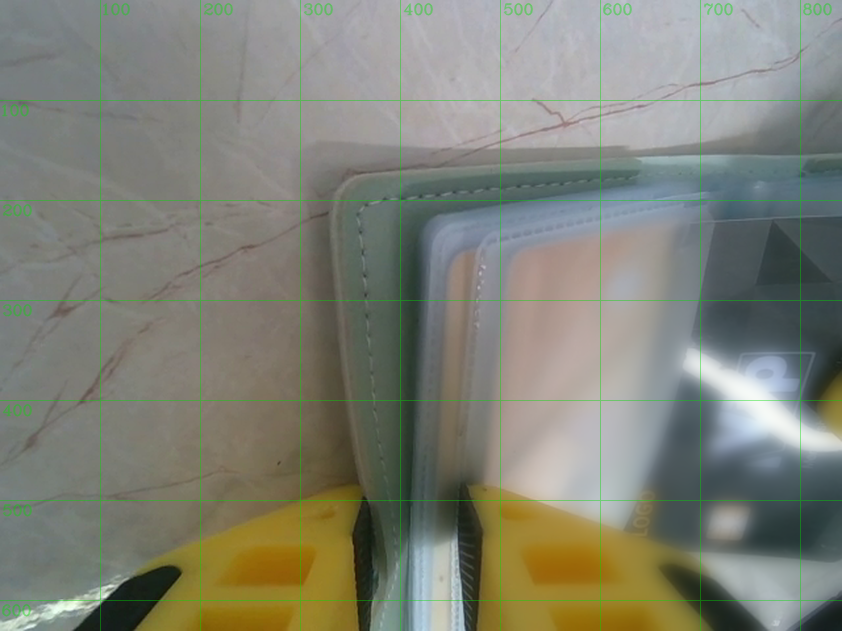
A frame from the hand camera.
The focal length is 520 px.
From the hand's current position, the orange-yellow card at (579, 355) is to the right.
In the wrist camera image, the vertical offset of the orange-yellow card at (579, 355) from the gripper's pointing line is 2.5 centimeters up.
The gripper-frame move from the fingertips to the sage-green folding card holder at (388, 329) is 0.5 centimeters left, 3.5 centimeters up and 0.4 centimeters forward.
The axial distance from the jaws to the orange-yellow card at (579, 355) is 1.3 centimeters.
